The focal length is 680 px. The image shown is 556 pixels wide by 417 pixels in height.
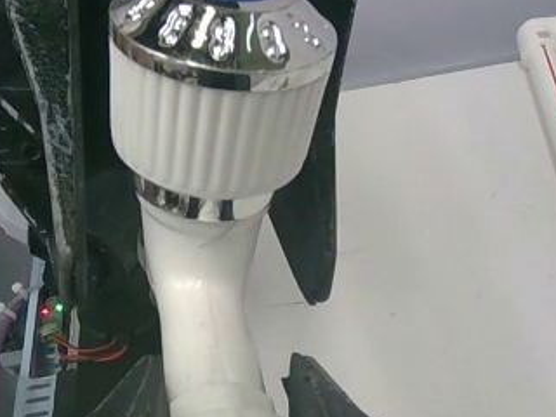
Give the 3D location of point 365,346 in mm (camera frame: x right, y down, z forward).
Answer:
(61, 97, 469)

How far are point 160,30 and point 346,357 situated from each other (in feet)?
1.263

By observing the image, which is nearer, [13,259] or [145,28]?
[145,28]

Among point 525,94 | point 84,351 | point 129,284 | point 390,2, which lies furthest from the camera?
point 390,2

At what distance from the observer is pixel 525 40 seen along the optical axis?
0.670 m

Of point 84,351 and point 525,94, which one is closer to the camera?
point 84,351

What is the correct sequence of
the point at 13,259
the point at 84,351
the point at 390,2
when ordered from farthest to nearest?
the point at 390,2 → the point at 13,259 → the point at 84,351

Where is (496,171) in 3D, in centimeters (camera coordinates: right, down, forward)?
(18.0, -2.9, 58.2)

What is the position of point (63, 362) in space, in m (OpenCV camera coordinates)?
(-0.159, 0.113, 0.484)

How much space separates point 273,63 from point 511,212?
1.561 feet

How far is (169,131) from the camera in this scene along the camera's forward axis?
113 millimetres

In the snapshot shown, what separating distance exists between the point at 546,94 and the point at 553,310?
230 millimetres

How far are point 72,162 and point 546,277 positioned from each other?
16.50 inches

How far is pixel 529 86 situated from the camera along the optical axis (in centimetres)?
66.0

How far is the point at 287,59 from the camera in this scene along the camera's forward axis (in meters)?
0.109

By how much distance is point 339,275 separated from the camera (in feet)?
1.696

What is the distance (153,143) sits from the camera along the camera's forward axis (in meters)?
0.115

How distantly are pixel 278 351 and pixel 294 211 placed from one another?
0.313 metres

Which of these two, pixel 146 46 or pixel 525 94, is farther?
pixel 525 94

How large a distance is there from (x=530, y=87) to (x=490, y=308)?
10.42 inches

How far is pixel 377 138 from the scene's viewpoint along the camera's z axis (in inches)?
24.78

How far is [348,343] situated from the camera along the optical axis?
472 millimetres

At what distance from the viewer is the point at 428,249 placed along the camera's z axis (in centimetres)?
52.8
